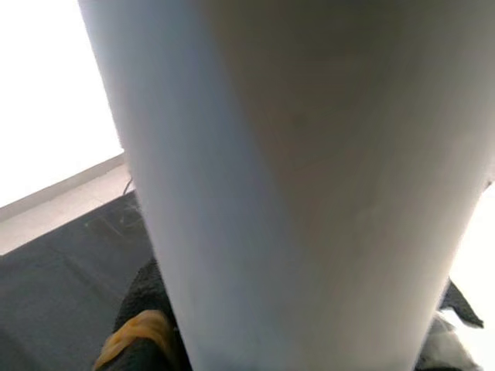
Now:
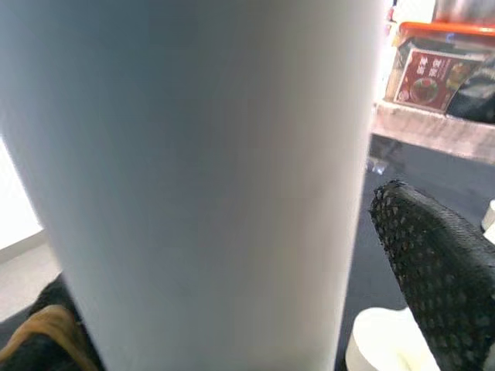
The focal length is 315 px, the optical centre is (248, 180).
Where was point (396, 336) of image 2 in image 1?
hidden
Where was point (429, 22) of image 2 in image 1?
out of view
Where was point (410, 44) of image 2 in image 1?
out of view
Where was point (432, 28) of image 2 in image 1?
out of view
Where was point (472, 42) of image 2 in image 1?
out of view
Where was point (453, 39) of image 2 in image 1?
out of view
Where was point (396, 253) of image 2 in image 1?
on the gripper
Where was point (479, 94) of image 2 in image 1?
out of view
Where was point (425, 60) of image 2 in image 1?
out of view
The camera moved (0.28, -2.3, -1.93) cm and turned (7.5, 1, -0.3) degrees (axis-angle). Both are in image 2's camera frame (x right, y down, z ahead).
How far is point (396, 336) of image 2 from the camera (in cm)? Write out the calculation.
Match in image 1: hidden, so can't triangulate
Depth: about 22.1 cm
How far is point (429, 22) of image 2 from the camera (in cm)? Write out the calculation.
Match in image 1: out of view, so can't triangulate
Depth: about 95.7 cm
